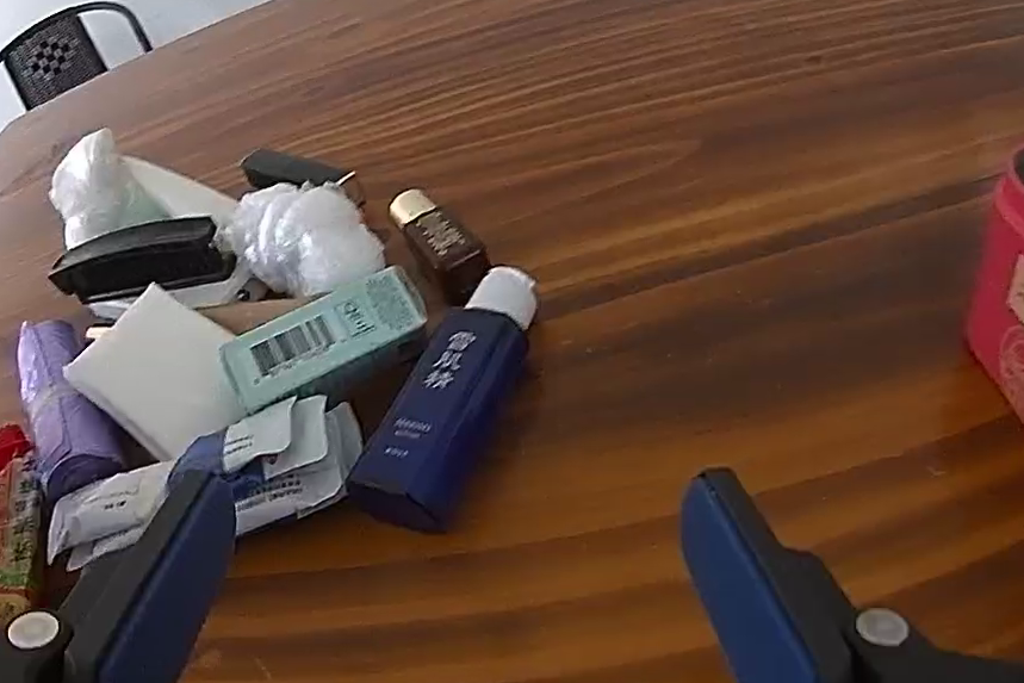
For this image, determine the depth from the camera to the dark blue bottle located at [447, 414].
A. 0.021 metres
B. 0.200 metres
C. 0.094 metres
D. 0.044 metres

B

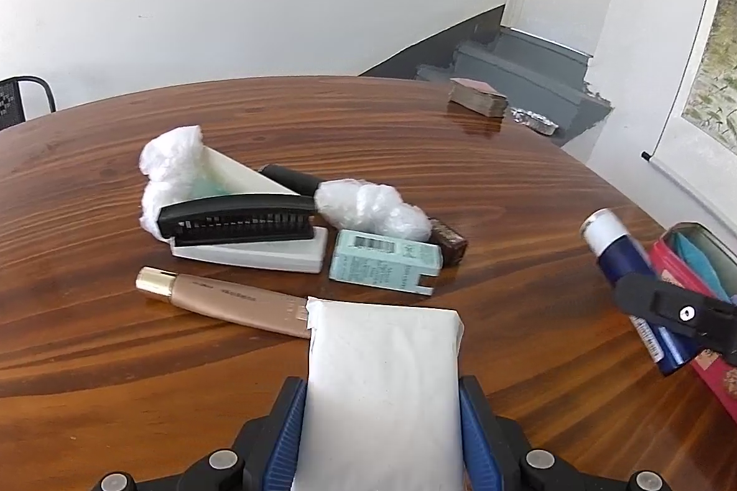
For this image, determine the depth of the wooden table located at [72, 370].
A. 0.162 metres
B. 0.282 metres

A

